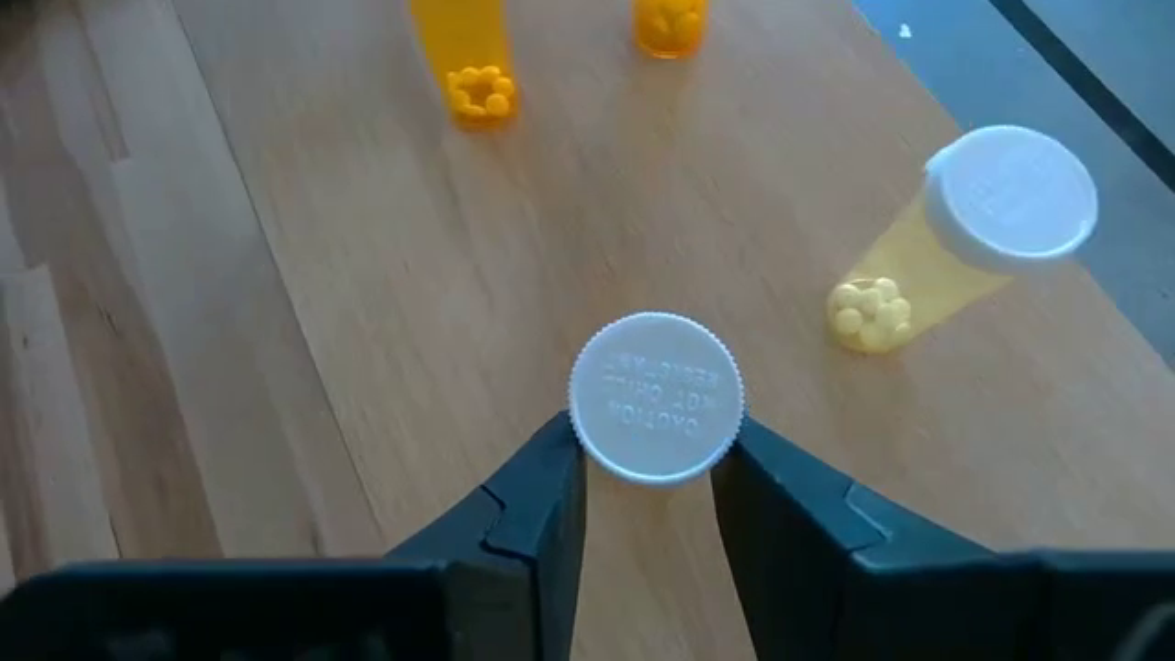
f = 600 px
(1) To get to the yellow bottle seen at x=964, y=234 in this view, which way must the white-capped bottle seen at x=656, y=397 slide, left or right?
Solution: right
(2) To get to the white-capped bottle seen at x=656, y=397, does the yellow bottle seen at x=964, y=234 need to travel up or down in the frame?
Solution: down
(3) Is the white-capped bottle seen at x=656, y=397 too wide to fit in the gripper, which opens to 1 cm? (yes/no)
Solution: Yes
